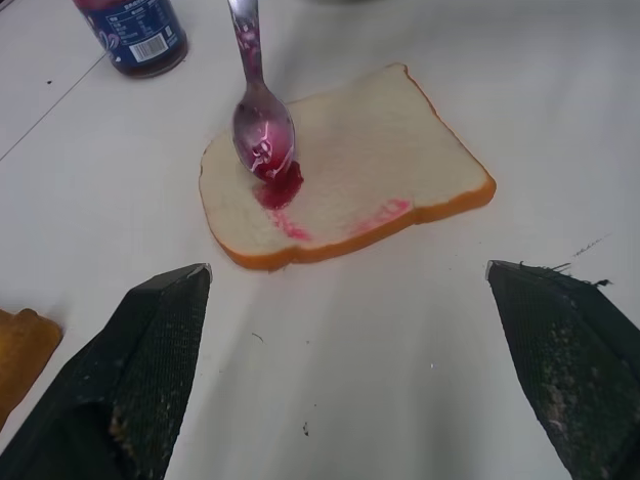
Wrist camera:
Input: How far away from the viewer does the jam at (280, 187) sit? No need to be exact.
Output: 20 centimetres
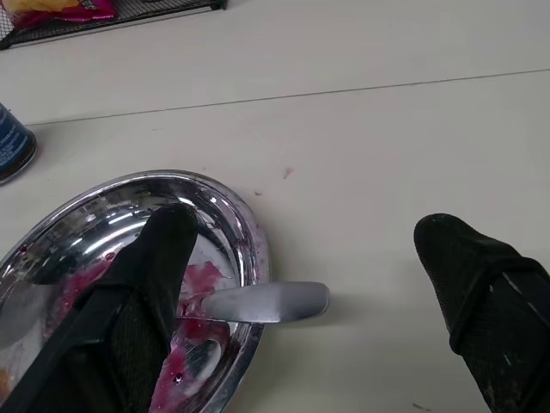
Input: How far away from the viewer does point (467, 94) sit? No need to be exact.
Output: 21 centimetres
